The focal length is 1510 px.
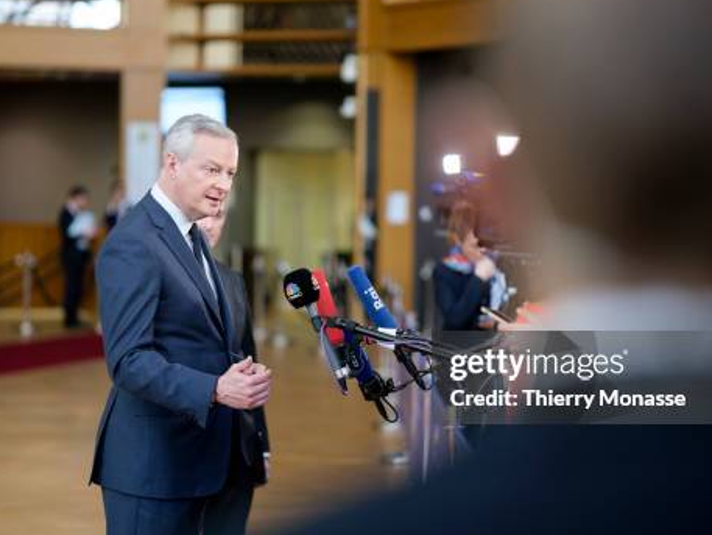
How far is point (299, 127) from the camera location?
1956 centimetres

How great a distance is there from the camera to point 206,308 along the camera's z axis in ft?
9.48

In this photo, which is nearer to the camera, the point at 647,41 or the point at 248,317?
the point at 647,41

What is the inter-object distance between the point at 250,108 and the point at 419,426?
1395 centimetres

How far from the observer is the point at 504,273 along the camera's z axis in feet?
13.5

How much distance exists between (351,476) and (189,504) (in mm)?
438

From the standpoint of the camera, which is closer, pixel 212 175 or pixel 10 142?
pixel 212 175

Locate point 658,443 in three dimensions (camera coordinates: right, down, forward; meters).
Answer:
(0.38, 0.22, 1.92)

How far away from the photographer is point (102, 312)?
110 inches

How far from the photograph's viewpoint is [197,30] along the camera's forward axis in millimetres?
18167

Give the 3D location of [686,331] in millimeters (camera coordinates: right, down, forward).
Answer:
(476, 92, 2175)

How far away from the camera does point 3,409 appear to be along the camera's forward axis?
8.89 metres

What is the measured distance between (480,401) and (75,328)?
1245cm

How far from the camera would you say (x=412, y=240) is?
15693 mm

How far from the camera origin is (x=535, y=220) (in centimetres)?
270

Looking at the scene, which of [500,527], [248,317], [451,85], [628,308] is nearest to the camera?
[500,527]

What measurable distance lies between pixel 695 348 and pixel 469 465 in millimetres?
418

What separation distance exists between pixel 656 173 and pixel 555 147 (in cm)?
31

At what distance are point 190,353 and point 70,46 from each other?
14060 mm

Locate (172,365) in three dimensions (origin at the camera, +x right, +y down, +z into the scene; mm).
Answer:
(-330, 176, 2704)

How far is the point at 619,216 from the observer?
2243 mm

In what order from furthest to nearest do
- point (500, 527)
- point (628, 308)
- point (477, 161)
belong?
point (477, 161)
point (628, 308)
point (500, 527)
